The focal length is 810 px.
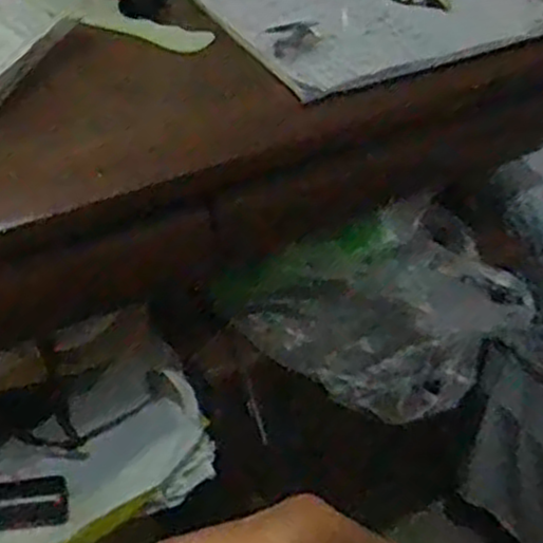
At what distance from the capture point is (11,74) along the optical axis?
0.511 m

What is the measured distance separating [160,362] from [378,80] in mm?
293

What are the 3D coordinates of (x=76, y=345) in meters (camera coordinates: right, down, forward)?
(-0.161, 0.060, 0.670)

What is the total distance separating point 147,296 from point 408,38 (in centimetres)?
28.8

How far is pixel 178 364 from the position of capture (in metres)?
0.685

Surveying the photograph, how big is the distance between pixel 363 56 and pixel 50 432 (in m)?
0.395

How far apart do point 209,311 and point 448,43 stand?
27.9 cm

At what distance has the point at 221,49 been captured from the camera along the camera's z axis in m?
0.605

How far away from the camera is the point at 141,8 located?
640 millimetres

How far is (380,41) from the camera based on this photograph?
59.2 cm

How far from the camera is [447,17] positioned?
24.17 inches

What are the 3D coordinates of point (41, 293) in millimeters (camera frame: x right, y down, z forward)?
(-187, 17, 654)

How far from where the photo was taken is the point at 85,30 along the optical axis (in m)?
0.612

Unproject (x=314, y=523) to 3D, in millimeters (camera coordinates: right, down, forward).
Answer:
(12, 74, 258)

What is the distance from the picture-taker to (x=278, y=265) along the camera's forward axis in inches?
25.73

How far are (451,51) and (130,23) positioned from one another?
0.245 meters

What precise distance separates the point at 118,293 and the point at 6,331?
0.316 ft

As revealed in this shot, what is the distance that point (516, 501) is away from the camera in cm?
92.2
